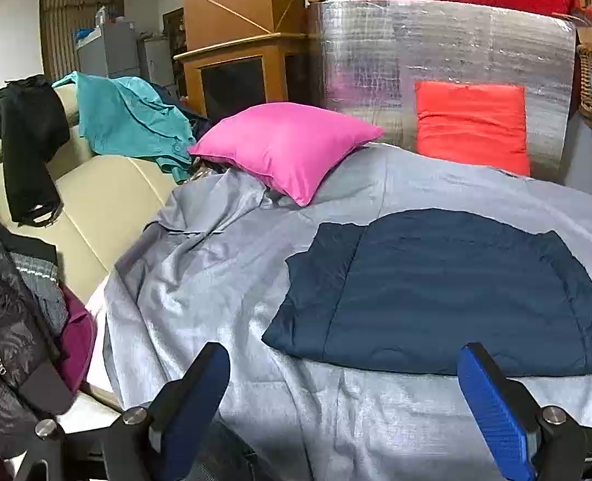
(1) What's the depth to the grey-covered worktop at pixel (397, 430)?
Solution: around 33.1 centimeters
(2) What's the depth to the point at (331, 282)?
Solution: around 45.9 centimeters
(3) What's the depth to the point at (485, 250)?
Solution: around 45.7 centimeters
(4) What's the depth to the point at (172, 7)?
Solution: around 402.7 centimeters
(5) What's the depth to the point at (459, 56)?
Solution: around 98.3 centimeters
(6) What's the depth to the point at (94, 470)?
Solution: around 6.0 centimeters
